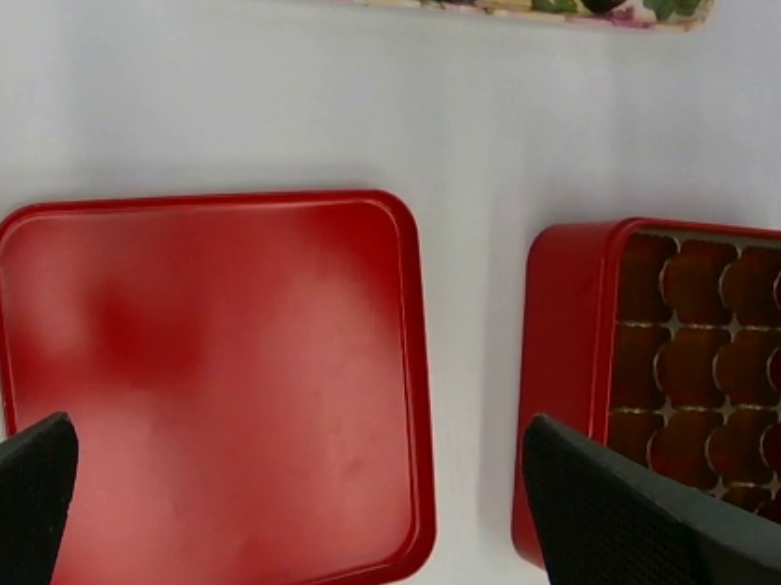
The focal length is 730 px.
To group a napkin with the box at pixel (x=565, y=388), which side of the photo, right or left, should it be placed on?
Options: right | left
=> right
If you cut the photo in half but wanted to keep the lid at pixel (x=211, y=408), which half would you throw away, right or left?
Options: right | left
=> right
